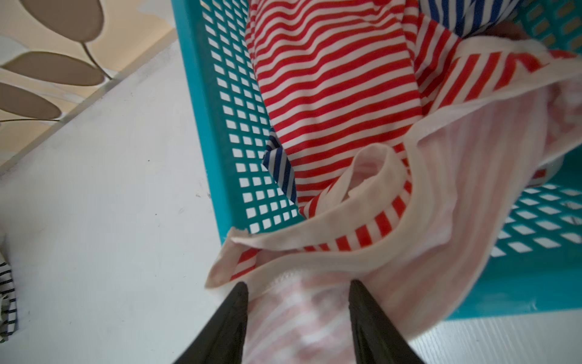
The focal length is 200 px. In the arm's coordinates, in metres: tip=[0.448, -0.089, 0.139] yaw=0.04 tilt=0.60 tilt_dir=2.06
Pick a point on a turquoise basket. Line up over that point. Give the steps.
Turquoise basket: pixel (220, 94)
Where the gripper would land: (329, 236)
Gap right in the image: about -0.066 m
Gap up in the image: about 0.111 m
Image right, in the arm's axes = (cos(yaw), sin(yaw)) = (cos(0.04), sin(0.04)) = (0.999, 0.040)
Image up, in the arm's axes = (-sin(yaw), cos(yaw)) = (-0.040, 0.999)
Move = gap right * image right + gap up * image up = -0.066 * (0.999, 0.040) + 0.111 * (-0.040, 0.999) = (-0.070, 0.108) m
Target = tip + move = (0.448, -0.089) + (-0.070, 0.108) = (0.378, 0.019) m
Length of the move = sqrt((-0.070)^2 + 0.108^2) = 0.129 m
Lined up before moving (within 0.02 m)? 0.129 >= 0.02, so no
